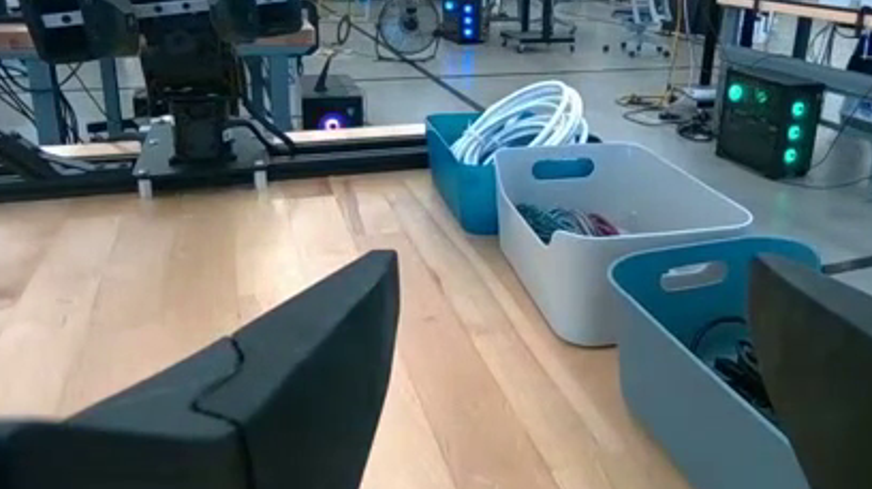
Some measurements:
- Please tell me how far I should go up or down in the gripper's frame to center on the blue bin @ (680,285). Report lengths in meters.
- down: 0.159 m
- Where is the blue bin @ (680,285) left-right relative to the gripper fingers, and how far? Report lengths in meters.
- right: 0.089 m
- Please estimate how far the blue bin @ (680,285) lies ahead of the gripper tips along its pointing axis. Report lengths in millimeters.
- 269 mm
